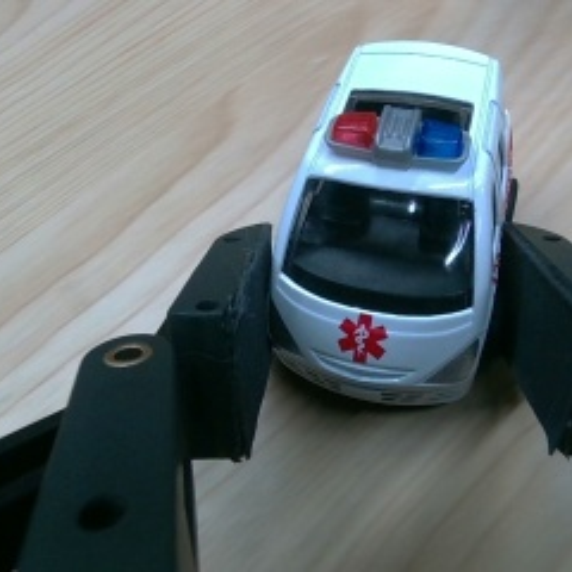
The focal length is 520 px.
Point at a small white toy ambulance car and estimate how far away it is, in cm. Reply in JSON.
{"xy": [401, 196], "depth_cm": 8.7}
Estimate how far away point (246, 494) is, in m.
0.098
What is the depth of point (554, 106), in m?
0.134
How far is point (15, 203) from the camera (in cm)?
13.5
